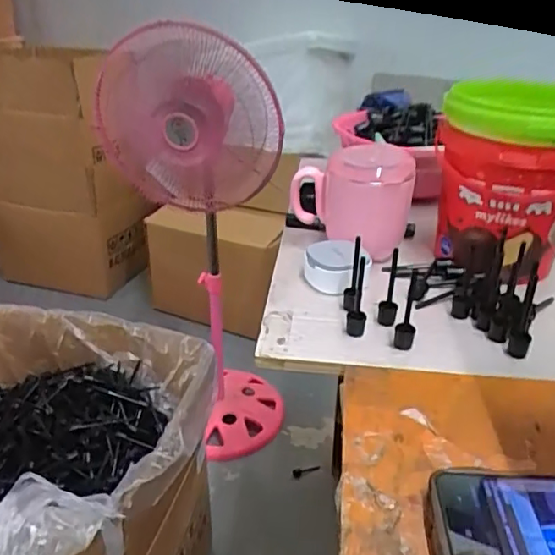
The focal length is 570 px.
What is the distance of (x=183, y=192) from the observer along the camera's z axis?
1085 millimetres

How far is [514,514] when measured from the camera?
0.276 meters

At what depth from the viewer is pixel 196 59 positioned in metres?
1.006

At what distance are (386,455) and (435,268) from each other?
22.8 centimetres

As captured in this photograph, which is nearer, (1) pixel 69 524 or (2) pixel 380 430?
(2) pixel 380 430

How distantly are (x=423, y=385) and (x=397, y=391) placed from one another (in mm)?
20

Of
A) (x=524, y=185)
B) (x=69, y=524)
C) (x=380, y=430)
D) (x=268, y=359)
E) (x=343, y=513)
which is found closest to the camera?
(x=343, y=513)

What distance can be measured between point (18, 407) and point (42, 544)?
0.342m

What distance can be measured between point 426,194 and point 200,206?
536 mm

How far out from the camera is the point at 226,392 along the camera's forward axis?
1385 mm

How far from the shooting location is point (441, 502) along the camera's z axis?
287 millimetres

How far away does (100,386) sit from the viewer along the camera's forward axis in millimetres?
881

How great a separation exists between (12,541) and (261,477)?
71.8 centimetres

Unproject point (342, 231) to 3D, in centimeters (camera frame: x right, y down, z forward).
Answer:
(6.5, -4.6, 57.7)

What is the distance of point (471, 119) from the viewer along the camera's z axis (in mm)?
459

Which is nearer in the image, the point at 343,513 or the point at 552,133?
the point at 343,513

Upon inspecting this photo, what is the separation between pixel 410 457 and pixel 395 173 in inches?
9.89

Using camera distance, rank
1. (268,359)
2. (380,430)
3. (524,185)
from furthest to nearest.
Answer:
(524,185) > (268,359) > (380,430)

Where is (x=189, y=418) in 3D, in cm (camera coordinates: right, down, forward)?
(-11.3, 17.9, 72.9)

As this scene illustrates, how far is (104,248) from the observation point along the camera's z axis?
177.3 cm

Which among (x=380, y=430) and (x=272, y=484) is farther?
(x=272, y=484)

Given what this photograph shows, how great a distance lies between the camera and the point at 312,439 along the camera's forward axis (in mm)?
1329

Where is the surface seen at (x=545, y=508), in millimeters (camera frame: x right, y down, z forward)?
(130, 112, 278)
